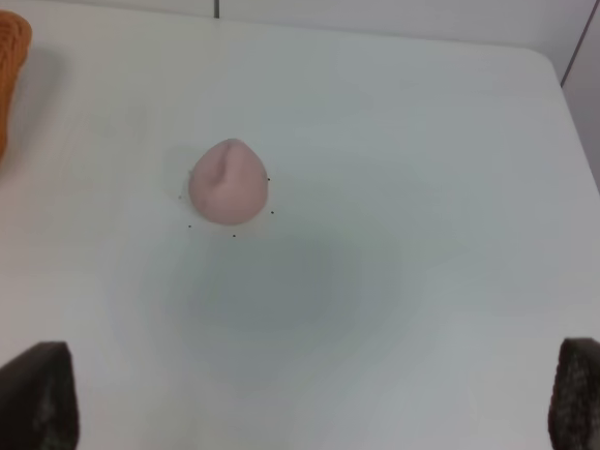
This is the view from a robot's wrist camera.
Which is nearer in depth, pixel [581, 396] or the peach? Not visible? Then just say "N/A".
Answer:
pixel [581, 396]
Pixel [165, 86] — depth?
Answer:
~59.7 cm
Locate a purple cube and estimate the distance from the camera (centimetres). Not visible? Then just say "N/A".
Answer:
N/A
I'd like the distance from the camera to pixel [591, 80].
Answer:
~68.7 cm
